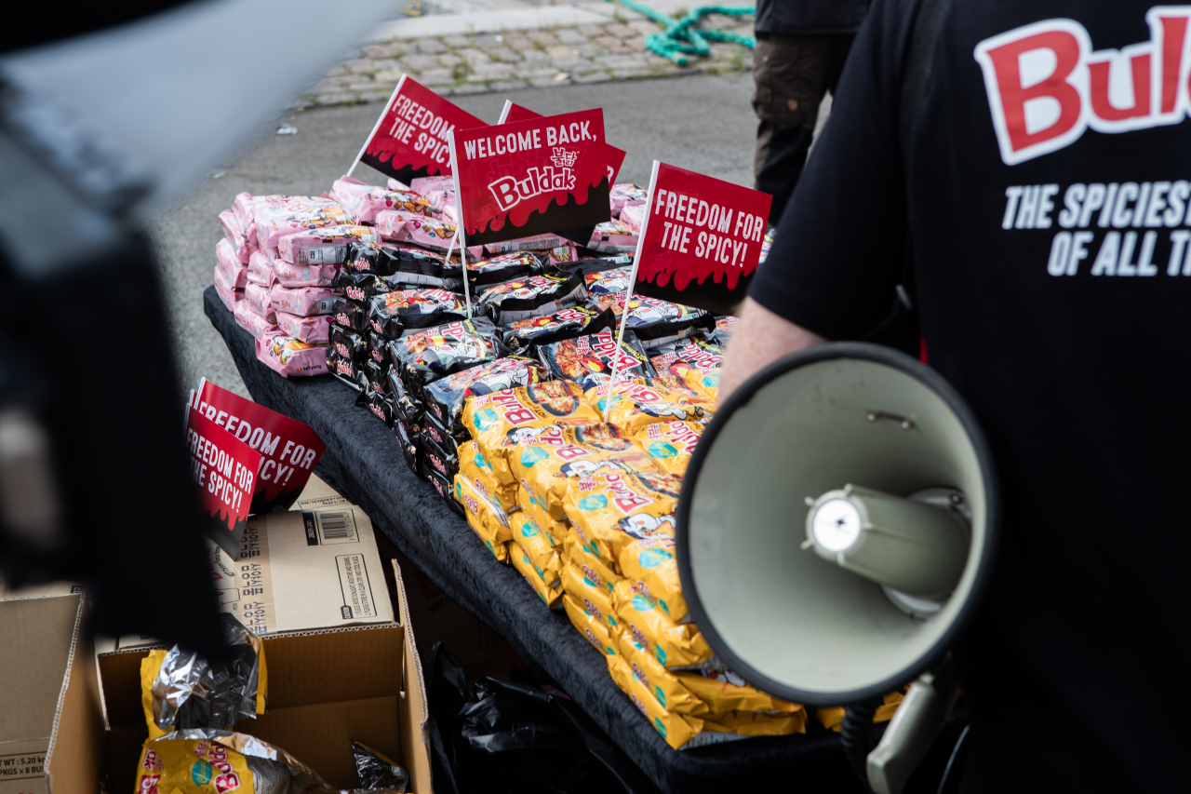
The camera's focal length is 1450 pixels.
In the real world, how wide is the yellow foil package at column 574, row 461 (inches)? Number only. 4.6
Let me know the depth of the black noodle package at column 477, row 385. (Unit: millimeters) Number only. 2046
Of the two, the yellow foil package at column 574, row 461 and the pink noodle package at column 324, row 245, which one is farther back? pink noodle package
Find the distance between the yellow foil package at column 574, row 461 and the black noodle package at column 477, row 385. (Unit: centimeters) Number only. 25.7
